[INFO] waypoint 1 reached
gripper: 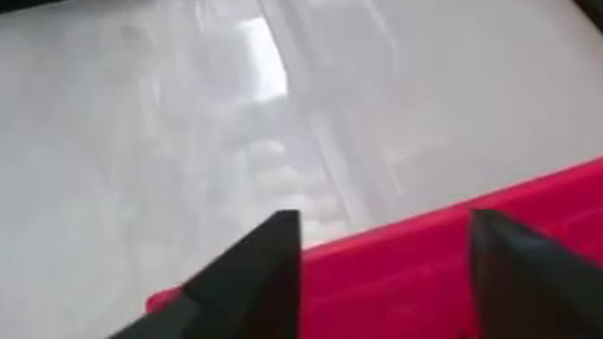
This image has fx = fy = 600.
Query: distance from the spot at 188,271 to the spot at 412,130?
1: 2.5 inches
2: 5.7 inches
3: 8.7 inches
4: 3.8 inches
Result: 2: 5.7 inches
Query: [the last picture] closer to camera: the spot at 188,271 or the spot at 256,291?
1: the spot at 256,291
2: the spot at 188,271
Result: 1: the spot at 256,291
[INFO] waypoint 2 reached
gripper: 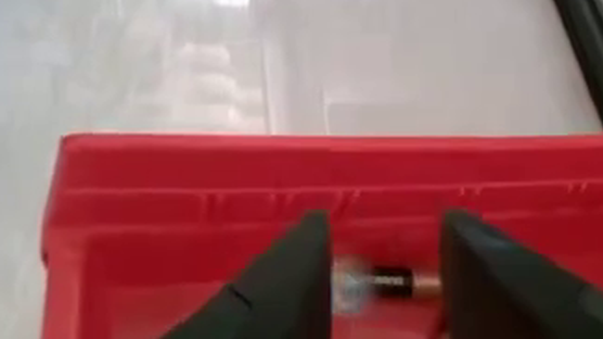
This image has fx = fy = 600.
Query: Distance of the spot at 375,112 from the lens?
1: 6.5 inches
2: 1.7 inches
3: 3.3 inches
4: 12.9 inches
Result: 4: 12.9 inches
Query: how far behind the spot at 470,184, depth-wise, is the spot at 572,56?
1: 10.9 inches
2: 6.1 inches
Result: 2: 6.1 inches
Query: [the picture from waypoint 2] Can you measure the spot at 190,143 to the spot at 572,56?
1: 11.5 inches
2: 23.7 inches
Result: 1: 11.5 inches
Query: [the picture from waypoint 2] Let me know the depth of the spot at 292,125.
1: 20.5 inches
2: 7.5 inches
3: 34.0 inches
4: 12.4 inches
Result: 4: 12.4 inches
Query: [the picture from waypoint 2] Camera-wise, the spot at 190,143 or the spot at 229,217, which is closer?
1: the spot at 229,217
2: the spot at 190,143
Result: 2: the spot at 190,143
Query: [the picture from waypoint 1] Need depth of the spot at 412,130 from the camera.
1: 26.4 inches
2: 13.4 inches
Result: 2: 13.4 inches
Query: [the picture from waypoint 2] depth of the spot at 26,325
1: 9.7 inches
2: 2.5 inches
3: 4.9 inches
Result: 1: 9.7 inches
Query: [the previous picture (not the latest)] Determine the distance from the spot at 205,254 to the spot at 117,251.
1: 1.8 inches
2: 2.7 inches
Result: 1: 1.8 inches
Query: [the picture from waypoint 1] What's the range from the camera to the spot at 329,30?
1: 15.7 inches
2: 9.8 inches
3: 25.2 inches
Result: 1: 15.7 inches
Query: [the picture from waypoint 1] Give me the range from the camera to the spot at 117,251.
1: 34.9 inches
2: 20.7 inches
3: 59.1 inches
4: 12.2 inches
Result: 4: 12.2 inches
